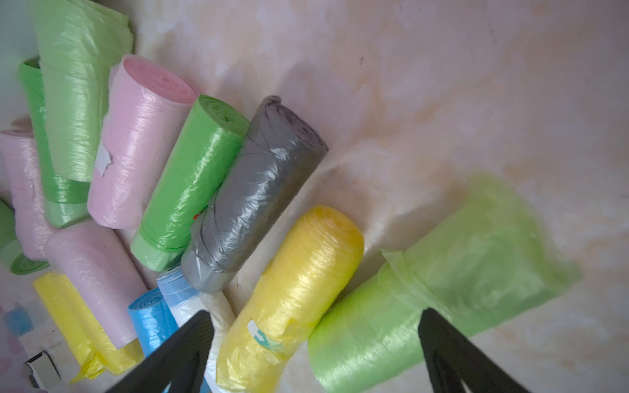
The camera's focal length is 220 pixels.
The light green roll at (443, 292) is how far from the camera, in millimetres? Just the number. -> 105
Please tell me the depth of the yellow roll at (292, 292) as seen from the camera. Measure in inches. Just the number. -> 5.3
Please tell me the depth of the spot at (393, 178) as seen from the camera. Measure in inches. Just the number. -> 5.7
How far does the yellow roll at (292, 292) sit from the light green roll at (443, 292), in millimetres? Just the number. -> 81
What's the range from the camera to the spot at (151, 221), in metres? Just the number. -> 0.176
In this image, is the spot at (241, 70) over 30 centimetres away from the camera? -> No
